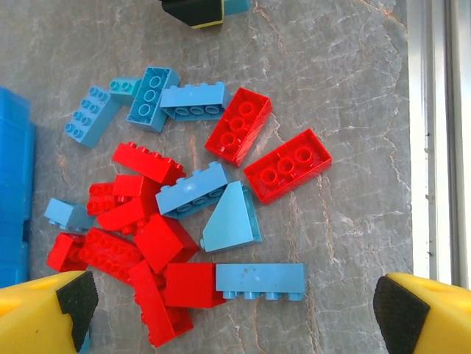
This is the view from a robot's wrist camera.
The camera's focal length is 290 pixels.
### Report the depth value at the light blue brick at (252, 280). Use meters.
about 0.205 m

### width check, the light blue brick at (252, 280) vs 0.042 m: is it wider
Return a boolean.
false

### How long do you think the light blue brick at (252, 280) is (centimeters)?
about 6.4 cm

